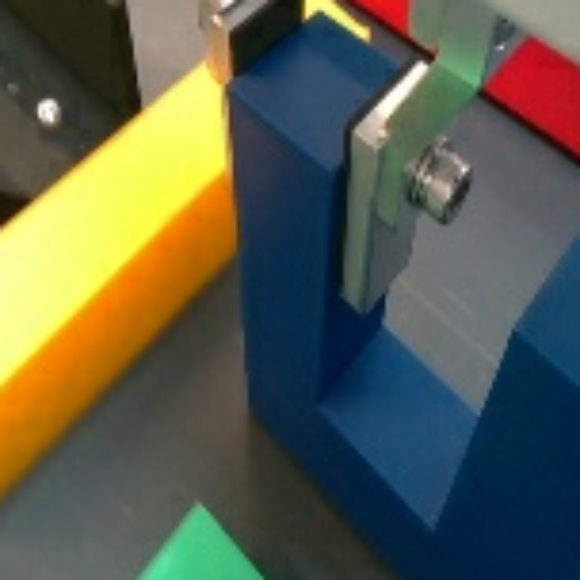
distant one of the spot at [345, 444], the spot at [425, 269]	spot at [425, 269]
the spot at [154, 307] distance from viewpoint (inches)	8.2
the spot at [322, 578] vs the spot at [532, 276] nearer	spot at [322, 578]
foreground pick, the spot at [333, 150] vs the spot at [242, 249]	spot at [333, 150]
real distance the spot at [333, 150] to the spot at [425, 269] (inches)	4.8
